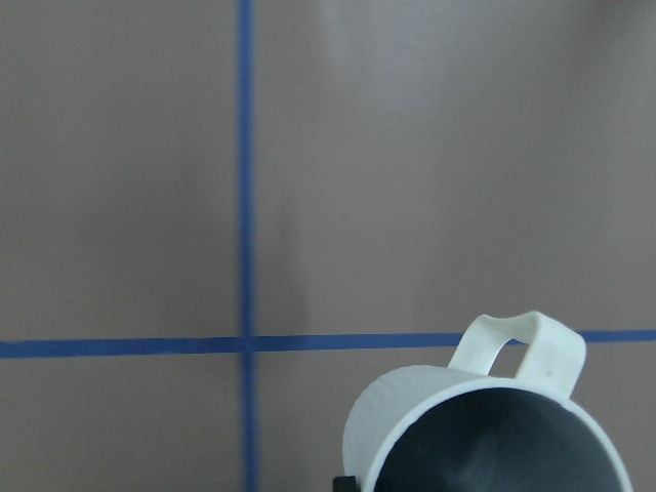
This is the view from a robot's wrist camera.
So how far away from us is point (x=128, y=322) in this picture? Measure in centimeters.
29.0
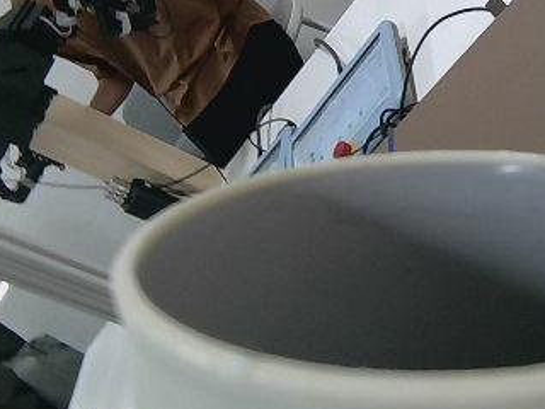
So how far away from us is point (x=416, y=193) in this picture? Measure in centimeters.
14.2
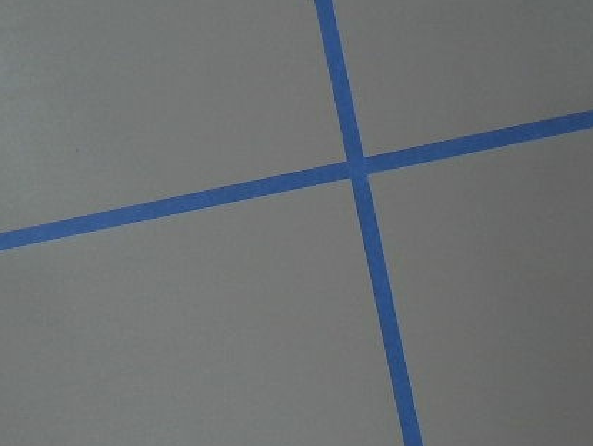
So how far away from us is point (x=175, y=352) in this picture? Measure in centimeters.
38.3
